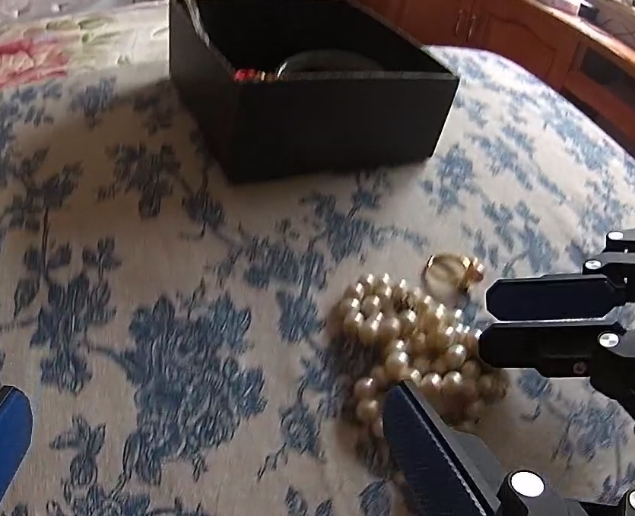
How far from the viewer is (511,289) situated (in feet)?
0.596

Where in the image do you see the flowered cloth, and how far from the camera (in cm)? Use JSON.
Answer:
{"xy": [87, 275], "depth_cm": 16.6}

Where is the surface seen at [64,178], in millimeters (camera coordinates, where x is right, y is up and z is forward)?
(-121, 39, 200)

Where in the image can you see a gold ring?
[452, 268]

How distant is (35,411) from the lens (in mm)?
125

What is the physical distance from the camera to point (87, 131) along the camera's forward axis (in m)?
0.230

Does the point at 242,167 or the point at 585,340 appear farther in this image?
the point at 242,167

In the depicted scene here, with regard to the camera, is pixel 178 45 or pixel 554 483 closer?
pixel 554 483

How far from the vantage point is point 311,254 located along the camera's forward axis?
19.9cm

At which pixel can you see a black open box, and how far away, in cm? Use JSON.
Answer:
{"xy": [315, 99], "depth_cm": 20.0}

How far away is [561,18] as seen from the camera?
1.096 metres

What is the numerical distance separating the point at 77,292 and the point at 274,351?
78mm

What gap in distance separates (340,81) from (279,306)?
102 millimetres

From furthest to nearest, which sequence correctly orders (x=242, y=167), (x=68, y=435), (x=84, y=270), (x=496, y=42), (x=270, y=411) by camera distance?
1. (x=496, y=42)
2. (x=242, y=167)
3. (x=84, y=270)
4. (x=270, y=411)
5. (x=68, y=435)

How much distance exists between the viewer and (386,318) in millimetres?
173

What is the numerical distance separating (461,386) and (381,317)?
0.040 metres

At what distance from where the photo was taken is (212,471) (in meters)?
0.128

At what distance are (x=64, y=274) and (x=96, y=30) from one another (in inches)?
44.43

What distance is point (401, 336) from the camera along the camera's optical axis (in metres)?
0.166

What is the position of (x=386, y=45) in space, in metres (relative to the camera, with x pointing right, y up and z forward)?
(0.049, 0.131, 0.273)
